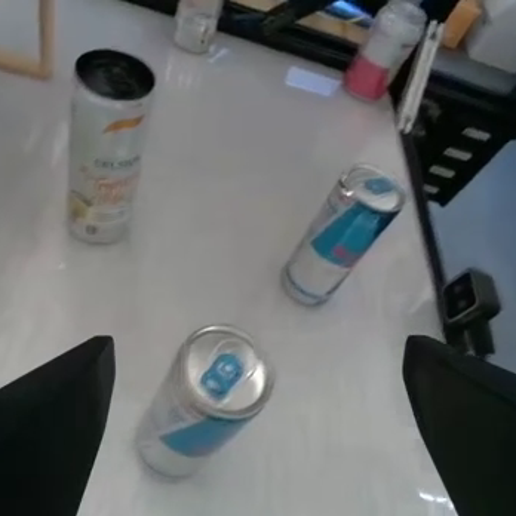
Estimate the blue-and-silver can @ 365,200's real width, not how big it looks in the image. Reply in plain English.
About 4.7 centimeters.
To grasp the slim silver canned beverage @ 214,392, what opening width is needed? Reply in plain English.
About 4.5 centimeters, judging by the image.
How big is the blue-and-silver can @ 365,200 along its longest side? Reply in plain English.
It comes to about 13.8 centimeters.
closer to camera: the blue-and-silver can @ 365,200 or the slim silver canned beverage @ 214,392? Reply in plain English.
The nearer one is the slim silver canned beverage.
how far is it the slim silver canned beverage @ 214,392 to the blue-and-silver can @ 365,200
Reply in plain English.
About 19.6 centimeters, straight-line.
